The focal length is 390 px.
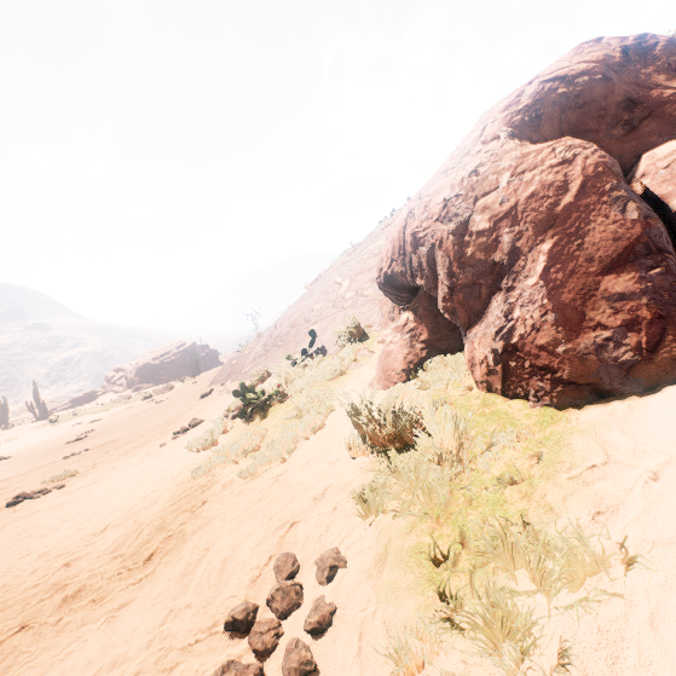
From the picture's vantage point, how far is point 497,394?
9.38ft

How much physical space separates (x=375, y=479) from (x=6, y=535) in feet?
16.8

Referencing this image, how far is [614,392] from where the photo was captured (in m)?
2.25

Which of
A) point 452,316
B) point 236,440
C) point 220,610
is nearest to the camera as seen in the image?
point 220,610

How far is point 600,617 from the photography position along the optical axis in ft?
4.11

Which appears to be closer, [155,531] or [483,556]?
[483,556]

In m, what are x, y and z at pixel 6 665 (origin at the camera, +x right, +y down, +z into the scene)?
(-1.98, 1.96, 2.21)

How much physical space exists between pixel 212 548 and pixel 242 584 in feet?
2.20

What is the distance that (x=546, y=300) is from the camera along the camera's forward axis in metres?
2.45

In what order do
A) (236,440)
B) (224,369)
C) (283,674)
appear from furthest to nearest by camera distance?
1. (224,369)
2. (236,440)
3. (283,674)

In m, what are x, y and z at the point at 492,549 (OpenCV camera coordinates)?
(0.64, 0.88, 1.57)

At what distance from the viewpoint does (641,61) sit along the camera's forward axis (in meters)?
3.54

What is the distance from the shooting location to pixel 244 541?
2.61 m

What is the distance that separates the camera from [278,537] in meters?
2.44

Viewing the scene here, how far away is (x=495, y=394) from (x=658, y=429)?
3.45ft

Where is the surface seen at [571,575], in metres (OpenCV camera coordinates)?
(0.85, 0.86, 1.38)

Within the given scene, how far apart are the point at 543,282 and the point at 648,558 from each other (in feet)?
5.26

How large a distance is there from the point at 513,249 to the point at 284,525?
8.10 ft

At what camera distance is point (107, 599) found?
2.54 meters

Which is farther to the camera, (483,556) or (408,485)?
(408,485)

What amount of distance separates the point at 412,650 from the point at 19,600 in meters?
3.33

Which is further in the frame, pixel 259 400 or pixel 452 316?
pixel 259 400

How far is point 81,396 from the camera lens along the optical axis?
4478 cm
